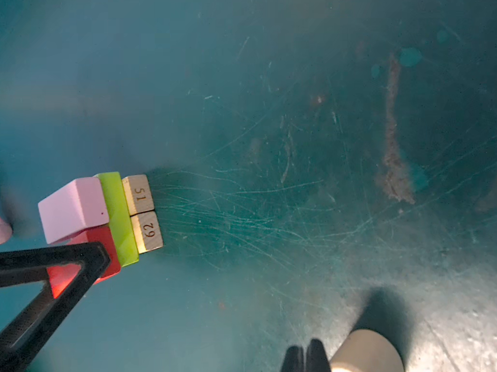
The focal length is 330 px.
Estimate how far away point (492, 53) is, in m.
0.118
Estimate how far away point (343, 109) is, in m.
0.151
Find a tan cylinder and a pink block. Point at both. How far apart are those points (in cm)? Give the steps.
Tan cylinder: pixel (366, 363), depth ≈ 13.2 cm
Pink block: pixel (73, 210), depth ≈ 20.7 cm
Difference in the image plane ≈ 17.8 cm
Depth difference = 20.7 − 13.2 = 7.5 cm
Distance = √(difference in the image plane² + depth difference²) = √(17.8² + 7.5²) = 19.3 cm
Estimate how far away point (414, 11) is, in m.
0.130
